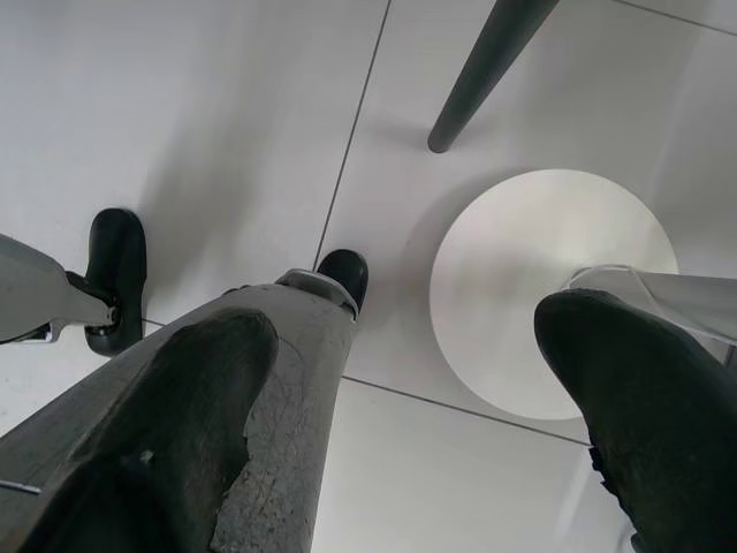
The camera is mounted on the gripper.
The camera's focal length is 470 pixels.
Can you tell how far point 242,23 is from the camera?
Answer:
59.2 cm.
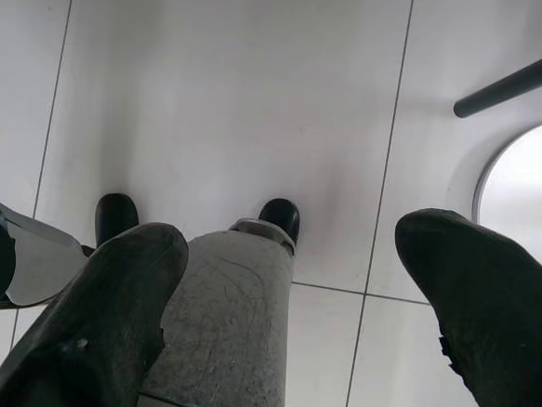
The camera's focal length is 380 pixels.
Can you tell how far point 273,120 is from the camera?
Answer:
60.4 cm.
